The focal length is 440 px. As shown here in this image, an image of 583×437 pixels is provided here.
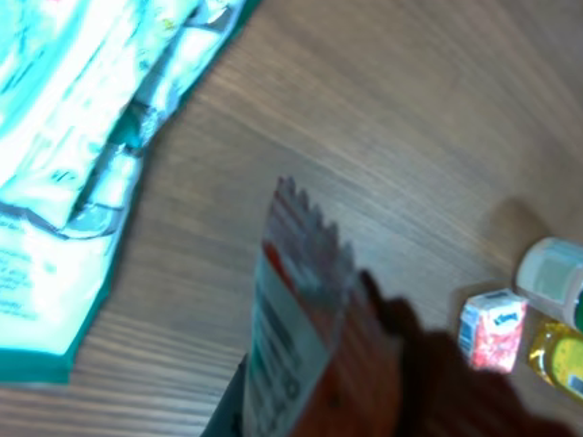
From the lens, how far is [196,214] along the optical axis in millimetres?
241

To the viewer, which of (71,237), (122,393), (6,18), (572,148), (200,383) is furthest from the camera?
(572,148)

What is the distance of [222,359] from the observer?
0.907 feet

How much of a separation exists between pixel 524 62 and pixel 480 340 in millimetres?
218

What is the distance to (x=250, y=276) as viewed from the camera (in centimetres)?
26.7

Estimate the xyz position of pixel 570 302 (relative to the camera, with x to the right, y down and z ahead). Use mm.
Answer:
(221, 67, 334)

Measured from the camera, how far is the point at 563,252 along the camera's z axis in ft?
1.16

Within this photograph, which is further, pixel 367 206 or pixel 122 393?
pixel 367 206

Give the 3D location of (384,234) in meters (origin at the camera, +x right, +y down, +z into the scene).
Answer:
(0.065, 0.011, 0.303)

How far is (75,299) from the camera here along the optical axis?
0.21 meters

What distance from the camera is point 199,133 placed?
229 mm

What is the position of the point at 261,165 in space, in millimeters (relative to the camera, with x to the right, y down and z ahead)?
(-16, -30, 249)

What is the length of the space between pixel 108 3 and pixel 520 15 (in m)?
0.27

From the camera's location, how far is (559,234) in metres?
0.40

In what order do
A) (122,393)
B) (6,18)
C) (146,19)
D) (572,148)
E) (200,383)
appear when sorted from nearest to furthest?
(6,18), (146,19), (122,393), (200,383), (572,148)

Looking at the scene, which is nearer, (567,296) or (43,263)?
(43,263)

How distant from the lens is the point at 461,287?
35.6 centimetres

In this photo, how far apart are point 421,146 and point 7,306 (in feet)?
0.82

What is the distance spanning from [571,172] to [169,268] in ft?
1.15

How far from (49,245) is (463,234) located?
0.916 ft

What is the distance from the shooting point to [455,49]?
11.09 inches

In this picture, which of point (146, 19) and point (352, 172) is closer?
point (146, 19)

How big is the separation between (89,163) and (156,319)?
10.8cm
